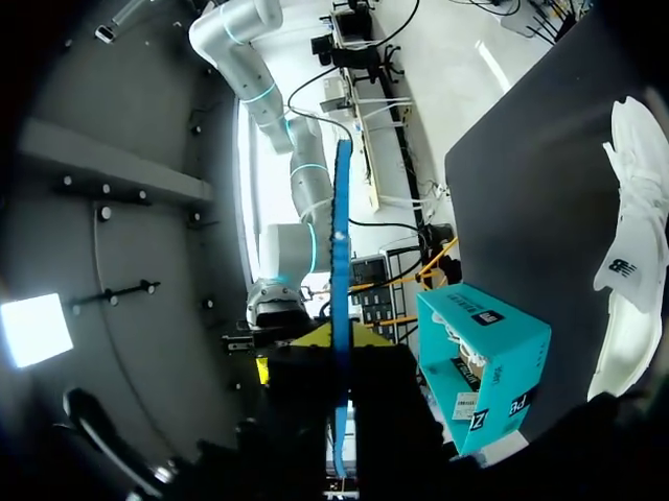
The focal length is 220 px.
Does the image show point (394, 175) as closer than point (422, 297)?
No

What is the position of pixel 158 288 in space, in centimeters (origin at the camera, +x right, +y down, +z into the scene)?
(-219.2, 54.4, 190.0)

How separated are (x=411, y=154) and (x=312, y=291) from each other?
2419mm

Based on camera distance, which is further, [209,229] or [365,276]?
[209,229]

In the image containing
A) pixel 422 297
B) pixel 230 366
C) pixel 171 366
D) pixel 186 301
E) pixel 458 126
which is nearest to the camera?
pixel 422 297

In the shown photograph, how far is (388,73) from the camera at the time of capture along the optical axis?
8.575ft

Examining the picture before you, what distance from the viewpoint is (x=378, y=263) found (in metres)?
2.758

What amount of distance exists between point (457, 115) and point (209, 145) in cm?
360.8

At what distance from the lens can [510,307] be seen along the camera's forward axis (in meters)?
0.351

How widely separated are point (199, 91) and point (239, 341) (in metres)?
4.529

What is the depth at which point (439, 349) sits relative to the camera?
62.2cm

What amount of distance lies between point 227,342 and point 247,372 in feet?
12.477

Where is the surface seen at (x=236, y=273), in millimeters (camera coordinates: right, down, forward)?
(-1598, 468, 3045)

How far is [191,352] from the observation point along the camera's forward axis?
7.174ft

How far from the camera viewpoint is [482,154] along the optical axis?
1.274 feet

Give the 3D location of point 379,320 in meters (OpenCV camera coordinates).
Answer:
(0.477, 0.986, 2.637)

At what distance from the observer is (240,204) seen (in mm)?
2850

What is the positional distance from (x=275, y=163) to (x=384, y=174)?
1.723 meters

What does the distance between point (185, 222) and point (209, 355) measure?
198.7 cm

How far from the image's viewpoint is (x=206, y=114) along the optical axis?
113.64 inches

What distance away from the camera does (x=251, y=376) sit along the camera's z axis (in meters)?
3.006

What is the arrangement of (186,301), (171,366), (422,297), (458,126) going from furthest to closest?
1. (186,301)
2. (171,366)
3. (458,126)
4. (422,297)
